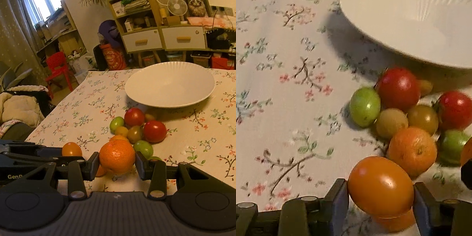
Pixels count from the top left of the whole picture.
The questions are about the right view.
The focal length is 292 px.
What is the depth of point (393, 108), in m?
0.242
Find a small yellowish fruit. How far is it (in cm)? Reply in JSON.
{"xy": [391, 122], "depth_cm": 23.5}
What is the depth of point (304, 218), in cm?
9.0
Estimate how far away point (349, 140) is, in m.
0.239
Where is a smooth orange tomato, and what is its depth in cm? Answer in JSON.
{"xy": [380, 185], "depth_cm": 14.1}
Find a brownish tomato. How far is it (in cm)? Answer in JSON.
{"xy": [423, 118], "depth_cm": 24.1}
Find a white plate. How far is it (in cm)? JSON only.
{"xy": [467, 49], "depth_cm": 33.1}
